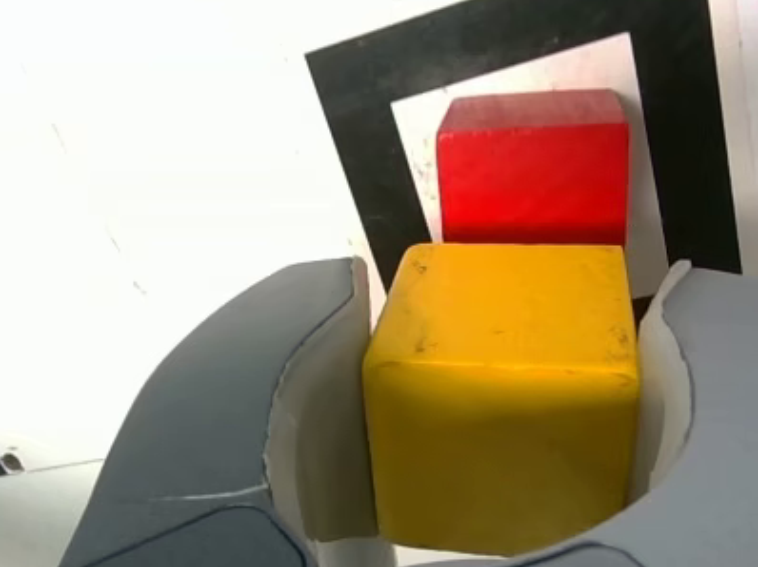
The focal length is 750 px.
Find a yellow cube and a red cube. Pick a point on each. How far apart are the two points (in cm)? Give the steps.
Yellow cube: at (499, 469), depth ≈ 11.3 cm
Red cube: at (534, 164), depth ≈ 15.6 cm
Gap in the image plane ≈ 5.8 cm
Depth gap = 15.6 - 11.3 = 4.3 cm
Straight-line distance = √(gap in the image plane² + depth gap²) = √(5.8² + 4.3²) = 7.2 cm
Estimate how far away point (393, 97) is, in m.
0.20
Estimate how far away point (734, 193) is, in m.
0.19
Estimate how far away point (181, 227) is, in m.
0.22
